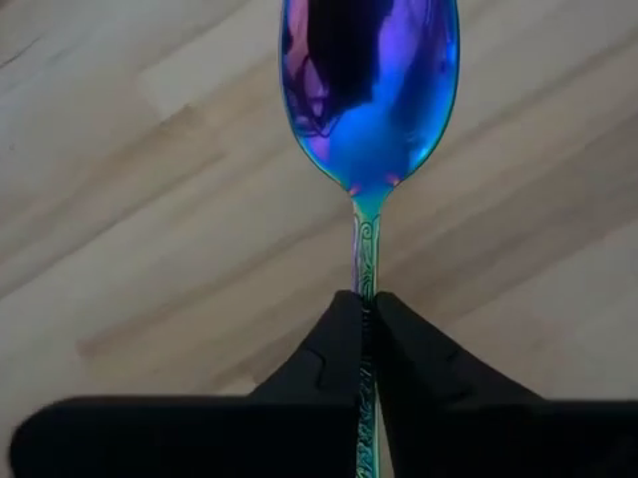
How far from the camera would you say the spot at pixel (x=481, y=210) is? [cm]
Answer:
About 14.0 cm.
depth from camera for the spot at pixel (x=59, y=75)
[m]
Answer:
About 0.170 m.
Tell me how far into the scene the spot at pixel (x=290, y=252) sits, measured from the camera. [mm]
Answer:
About 147 mm.
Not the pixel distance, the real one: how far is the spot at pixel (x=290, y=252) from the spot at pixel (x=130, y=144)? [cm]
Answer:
About 7.4 cm.
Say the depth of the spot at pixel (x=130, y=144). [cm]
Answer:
About 16.2 cm.
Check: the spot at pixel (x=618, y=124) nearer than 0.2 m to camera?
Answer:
Yep.
